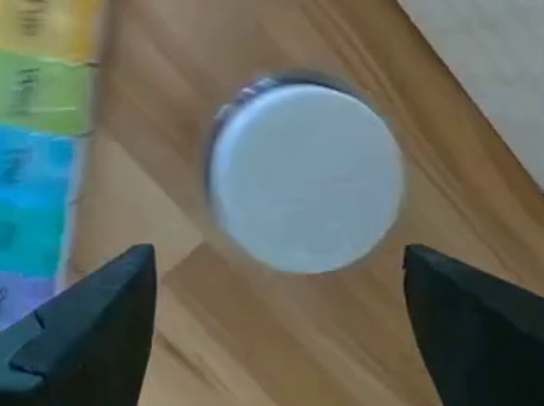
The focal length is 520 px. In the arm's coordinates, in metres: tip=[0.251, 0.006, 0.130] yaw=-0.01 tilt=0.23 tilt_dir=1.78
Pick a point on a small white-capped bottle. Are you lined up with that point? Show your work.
Small white-capped bottle: pixel (302, 178)
Where the gripper would land: (282, 227)
Error right in the picture ~ 0.005 m
Error up in the picture ~ 0.013 m
Picture right, in the arm's axes = (cos(yaw), sin(yaw)) = (cos(-0.01), sin(-0.01)) = (1.000, -0.010)
Picture up, in the arm's axes = (-sin(yaw), cos(yaw)) = (0.010, 1.000)
Move = error right * picture right + error up * picture up = 0.005 * (1.000, -0.010) + 0.013 * (0.010, 1.000) = (0.005, 0.013) m
Goal = tip + move = (0.251, 0.006) + (0.005, 0.013) = (0.256, 0.019) m
Length of the move = sqrt(0.005**2 + 0.013**2) = 0.014 m
Lined up (within 0.02 m)? 0.014 < 0.02, so yes
